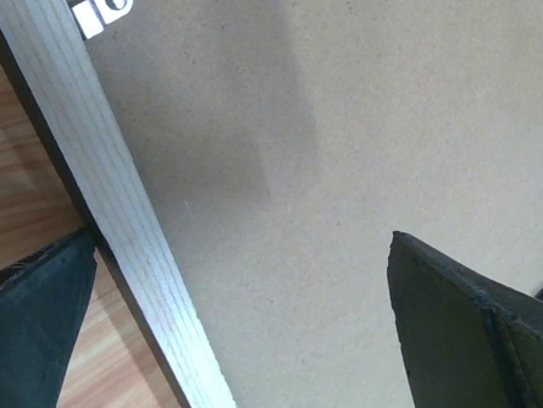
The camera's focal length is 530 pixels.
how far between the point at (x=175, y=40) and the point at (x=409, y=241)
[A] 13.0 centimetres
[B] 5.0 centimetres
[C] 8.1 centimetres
C
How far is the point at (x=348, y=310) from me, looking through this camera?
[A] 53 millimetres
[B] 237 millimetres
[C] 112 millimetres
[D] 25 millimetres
B
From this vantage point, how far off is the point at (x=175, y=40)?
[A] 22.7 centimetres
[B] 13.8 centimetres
B
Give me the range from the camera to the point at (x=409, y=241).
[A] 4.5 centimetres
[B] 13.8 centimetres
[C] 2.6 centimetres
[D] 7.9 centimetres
B
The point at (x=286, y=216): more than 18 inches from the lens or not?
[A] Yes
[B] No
B
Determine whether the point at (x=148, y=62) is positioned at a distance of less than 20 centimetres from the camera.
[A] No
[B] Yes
B
